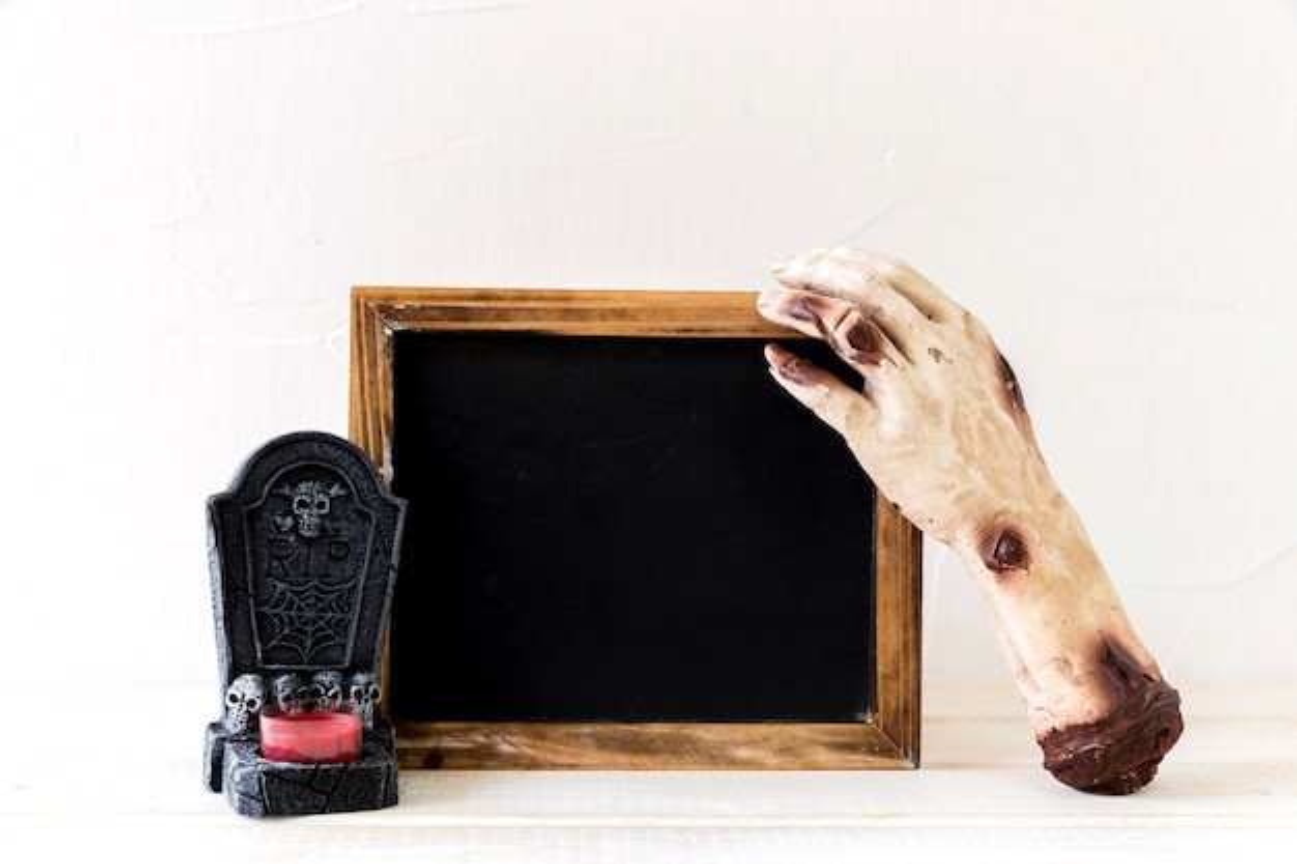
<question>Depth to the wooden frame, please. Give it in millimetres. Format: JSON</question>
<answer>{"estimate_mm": 1104}</answer>
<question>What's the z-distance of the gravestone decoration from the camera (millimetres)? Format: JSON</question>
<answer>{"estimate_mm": 1080}</answer>
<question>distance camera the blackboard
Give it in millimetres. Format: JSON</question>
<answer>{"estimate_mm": 1115}</answer>
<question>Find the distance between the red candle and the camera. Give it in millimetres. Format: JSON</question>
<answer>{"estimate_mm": 1023}</answer>
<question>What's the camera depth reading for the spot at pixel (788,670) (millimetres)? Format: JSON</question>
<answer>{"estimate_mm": 1119}</answer>
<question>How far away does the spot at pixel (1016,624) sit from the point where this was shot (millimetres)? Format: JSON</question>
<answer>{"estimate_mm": 1066}</answer>
